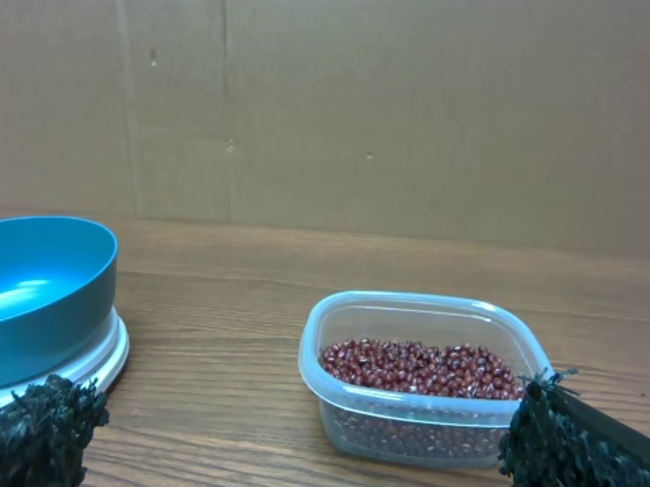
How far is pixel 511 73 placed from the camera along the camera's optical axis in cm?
53.8

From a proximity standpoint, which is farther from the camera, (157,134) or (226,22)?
(157,134)

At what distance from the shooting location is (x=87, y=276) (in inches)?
14.85

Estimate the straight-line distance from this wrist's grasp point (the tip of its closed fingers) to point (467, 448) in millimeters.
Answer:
212

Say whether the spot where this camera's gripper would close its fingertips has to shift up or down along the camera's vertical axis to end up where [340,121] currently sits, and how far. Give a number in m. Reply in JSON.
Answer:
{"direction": "up", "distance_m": 0.195}

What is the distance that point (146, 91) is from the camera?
577 mm

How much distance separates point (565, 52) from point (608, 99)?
3.20 inches

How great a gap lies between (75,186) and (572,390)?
26.41 inches

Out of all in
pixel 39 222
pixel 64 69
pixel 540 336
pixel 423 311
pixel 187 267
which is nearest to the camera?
pixel 423 311

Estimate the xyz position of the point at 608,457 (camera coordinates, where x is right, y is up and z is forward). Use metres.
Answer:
(0.045, -0.034, 0.071)

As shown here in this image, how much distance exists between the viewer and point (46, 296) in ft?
1.221

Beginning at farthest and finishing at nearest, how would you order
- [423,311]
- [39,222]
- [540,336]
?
[540,336]
[39,222]
[423,311]

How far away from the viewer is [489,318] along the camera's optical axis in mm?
336

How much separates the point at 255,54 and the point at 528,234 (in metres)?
0.440

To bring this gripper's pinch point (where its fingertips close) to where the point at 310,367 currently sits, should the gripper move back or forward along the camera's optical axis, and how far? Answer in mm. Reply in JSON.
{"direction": "forward", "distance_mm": 173}

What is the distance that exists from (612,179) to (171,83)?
0.591 metres

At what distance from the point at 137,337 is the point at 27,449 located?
0.349 meters

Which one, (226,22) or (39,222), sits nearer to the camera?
(39,222)

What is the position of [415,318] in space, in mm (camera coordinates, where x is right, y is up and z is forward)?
(70, -59, 347)

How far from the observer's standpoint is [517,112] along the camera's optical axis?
55.5 centimetres

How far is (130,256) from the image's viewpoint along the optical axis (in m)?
0.539

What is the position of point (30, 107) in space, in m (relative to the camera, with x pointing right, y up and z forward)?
(-0.416, 0.192, 0.597)

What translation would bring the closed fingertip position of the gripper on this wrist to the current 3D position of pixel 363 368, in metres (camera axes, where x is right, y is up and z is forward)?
(0.031, -0.054, 0.218)

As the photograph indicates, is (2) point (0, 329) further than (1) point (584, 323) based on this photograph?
No

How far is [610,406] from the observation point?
35.0cm

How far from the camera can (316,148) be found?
0.591m

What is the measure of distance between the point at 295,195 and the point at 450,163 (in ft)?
0.698
